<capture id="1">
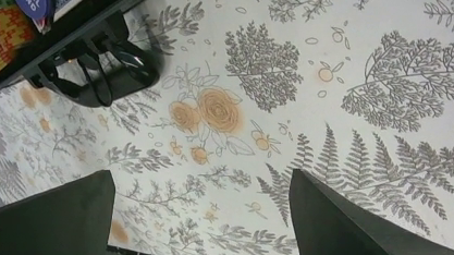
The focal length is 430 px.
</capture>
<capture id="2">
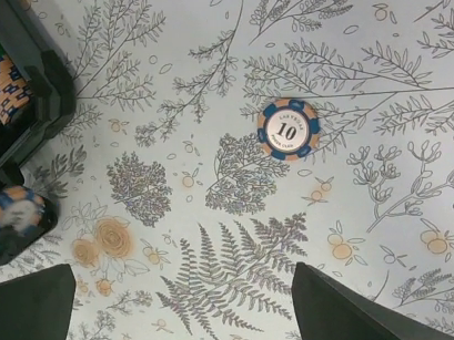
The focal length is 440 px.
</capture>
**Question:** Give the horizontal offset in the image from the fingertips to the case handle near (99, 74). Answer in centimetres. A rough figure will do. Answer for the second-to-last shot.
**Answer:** left by 9

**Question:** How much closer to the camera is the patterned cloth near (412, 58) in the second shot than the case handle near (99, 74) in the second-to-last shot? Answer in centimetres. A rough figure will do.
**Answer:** 13

